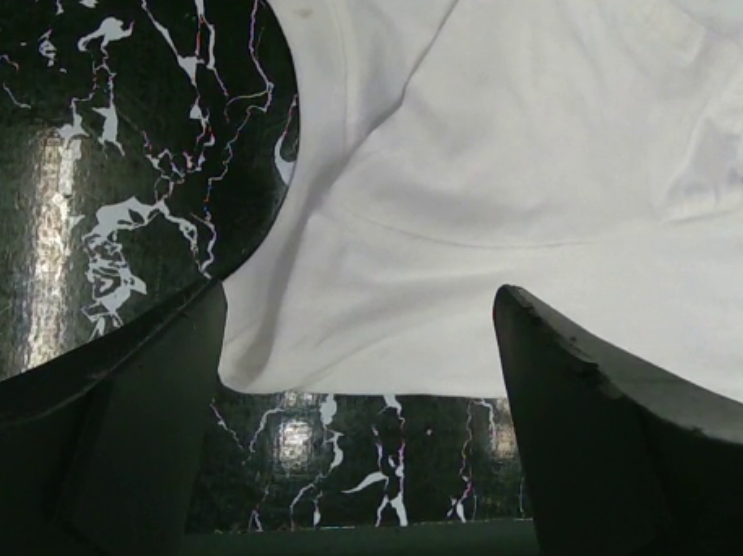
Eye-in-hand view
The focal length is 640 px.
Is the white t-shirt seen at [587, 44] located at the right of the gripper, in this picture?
Yes
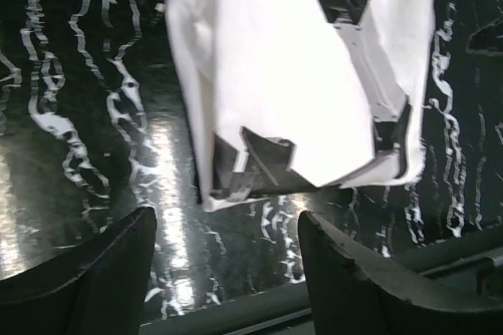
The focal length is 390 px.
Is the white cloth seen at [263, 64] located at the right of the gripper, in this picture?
Yes
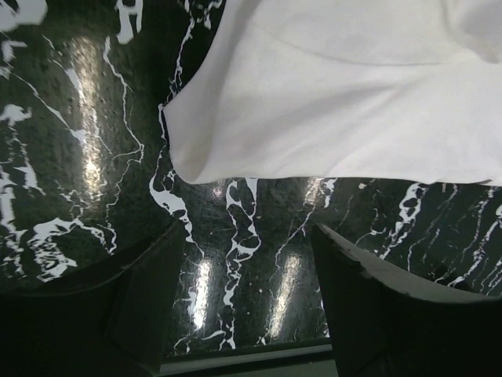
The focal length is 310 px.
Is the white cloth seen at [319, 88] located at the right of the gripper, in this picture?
Yes
